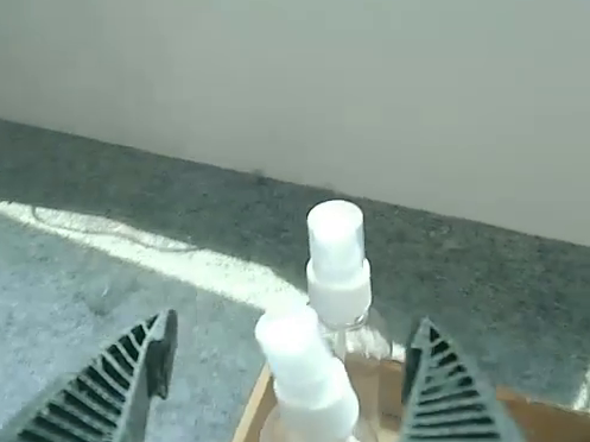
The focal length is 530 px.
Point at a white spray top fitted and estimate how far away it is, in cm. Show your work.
Position in the image: (338, 285)
Opposite edges: (307, 265), (367, 261)
Size in pixels = sqrt((367 - 307)^2 + (265 - 261)^2) = 60 px
Actual size: about 2.1 cm
Depth = focal length * actual size / size in pixels = 530 * 2.1 / 60 = 18.6 cm
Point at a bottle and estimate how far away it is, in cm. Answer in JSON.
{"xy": [355, 333], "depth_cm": 19.9}
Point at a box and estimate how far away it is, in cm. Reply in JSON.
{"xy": [558, 434], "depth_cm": 23.4}
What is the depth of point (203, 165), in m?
0.468
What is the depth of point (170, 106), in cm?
45.1
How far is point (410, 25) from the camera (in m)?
0.323
